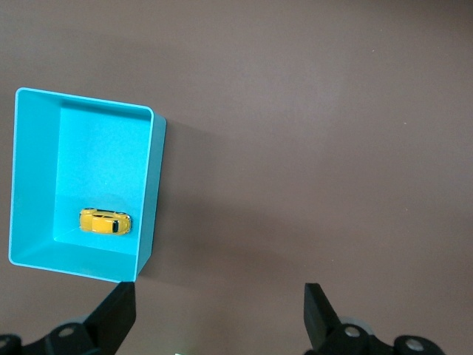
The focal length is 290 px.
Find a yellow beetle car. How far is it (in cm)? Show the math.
Pixel: (97, 221)
Endpoints: (79, 218), (130, 225)
Span in pixels = √((130 − 79)² + (225 − 218)²) = 51 px
True span ≈ 10.2 cm
Distance = focal length × true span ÷ span in pixels = 290 × 10.2 ÷ 51 = 58.0 cm
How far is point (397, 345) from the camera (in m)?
0.10
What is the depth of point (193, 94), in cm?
57.1
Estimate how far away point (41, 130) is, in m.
0.54
